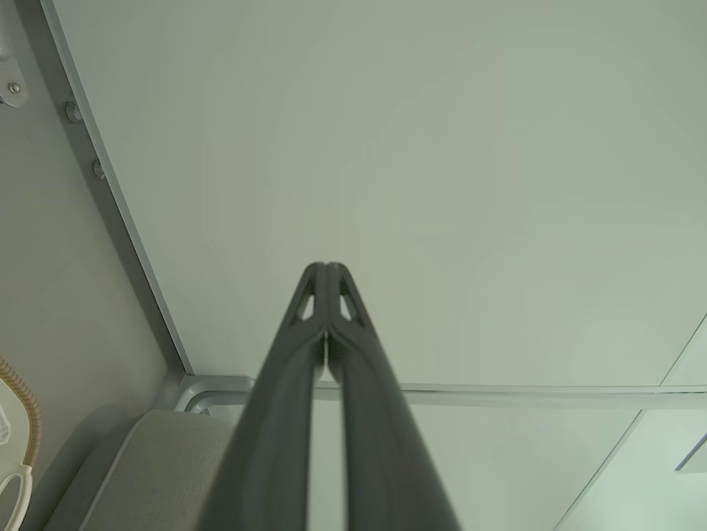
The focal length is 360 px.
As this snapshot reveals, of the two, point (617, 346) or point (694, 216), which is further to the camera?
point (617, 346)

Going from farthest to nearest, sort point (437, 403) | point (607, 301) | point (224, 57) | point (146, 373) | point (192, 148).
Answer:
point (437, 403) > point (146, 373) > point (607, 301) > point (192, 148) > point (224, 57)

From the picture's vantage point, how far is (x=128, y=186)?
588 mm

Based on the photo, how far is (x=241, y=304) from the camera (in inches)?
29.01

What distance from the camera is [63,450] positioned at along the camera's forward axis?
549 millimetres

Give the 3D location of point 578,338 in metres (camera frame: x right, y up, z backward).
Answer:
(0.445, -0.145, -0.754)

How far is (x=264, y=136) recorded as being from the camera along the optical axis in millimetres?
545

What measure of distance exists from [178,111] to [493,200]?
0.52 meters

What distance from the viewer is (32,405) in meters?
0.35

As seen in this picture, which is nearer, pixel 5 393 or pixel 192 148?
pixel 5 393

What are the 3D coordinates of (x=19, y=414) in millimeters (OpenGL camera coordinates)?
(-365, -165, -349)

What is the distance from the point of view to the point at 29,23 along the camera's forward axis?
46.7 cm

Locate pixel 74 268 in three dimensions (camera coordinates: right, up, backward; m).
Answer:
(-0.491, -0.007, -0.577)

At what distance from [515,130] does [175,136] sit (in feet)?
1.70

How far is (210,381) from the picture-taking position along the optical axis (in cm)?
87.8

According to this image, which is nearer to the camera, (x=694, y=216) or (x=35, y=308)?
(x=35, y=308)

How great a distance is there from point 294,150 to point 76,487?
0.67 meters

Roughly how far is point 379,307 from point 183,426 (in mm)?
442

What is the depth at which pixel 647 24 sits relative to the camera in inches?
17.76

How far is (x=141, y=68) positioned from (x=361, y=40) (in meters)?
0.32

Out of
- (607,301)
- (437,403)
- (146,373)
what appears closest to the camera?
(607,301)

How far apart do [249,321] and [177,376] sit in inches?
13.55

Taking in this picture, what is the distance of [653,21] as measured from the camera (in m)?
0.45
